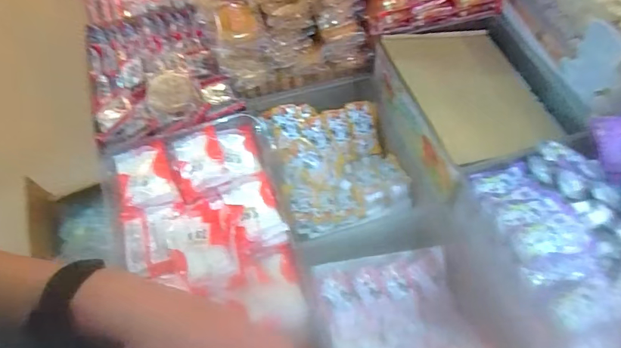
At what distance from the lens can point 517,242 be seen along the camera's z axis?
54.2 centimetres

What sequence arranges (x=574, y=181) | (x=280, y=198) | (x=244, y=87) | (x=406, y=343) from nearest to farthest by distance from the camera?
(x=574, y=181), (x=406, y=343), (x=280, y=198), (x=244, y=87)

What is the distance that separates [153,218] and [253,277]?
17.8 cm

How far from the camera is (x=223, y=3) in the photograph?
0.758m

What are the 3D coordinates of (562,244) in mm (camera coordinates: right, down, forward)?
(320, 89, 548)

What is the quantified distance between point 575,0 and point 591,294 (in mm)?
429

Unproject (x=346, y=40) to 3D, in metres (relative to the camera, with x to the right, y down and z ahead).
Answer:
(0.065, -0.239, 0.790)

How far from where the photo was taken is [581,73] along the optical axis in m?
0.654

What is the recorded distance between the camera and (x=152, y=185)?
714 millimetres

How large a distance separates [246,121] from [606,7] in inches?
22.60

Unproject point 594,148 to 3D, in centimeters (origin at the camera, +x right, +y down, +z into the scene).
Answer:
(43.0, -3.9, 64.8)

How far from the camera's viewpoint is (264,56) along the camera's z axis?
79.7cm

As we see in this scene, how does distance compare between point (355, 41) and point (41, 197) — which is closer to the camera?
point (355, 41)

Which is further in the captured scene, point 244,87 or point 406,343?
point 244,87

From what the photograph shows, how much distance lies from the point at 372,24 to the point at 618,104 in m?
0.400

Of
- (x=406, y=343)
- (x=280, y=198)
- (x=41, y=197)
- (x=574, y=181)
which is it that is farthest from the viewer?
(x=41, y=197)

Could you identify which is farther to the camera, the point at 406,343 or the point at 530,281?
the point at 406,343

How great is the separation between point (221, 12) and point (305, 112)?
0.745 ft

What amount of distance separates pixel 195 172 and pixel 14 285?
350mm

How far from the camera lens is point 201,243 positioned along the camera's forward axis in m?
0.623

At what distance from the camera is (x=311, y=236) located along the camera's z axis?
737 millimetres

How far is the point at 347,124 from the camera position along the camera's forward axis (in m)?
0.850

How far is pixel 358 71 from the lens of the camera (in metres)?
0.833
